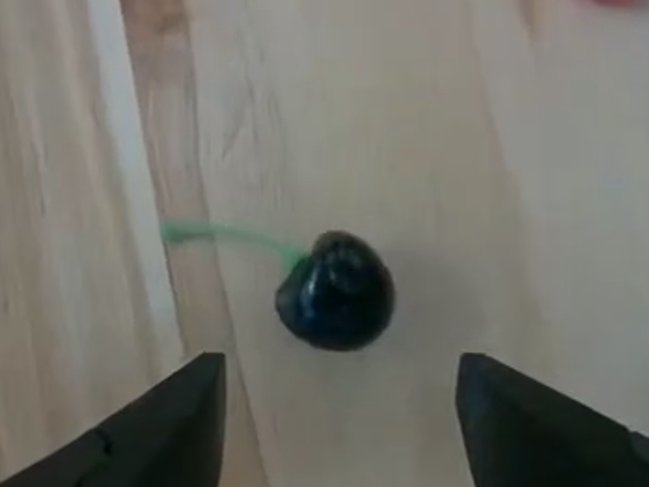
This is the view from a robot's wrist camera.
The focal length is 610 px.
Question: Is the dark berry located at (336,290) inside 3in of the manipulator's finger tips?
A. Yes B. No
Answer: A

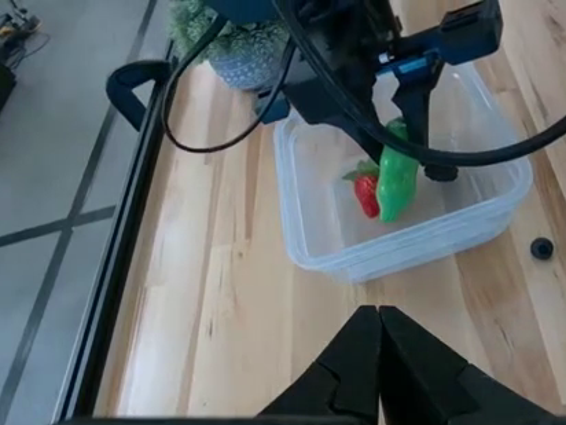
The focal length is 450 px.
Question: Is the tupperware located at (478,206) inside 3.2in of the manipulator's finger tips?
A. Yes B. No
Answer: B

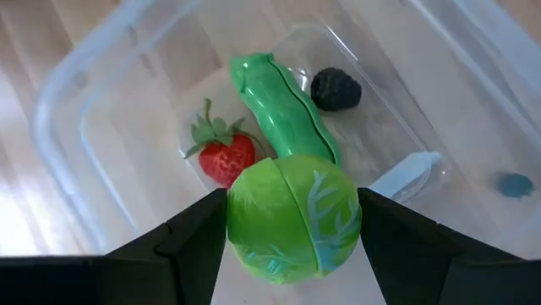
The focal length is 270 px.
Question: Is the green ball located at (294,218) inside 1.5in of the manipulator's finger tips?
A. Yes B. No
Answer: A

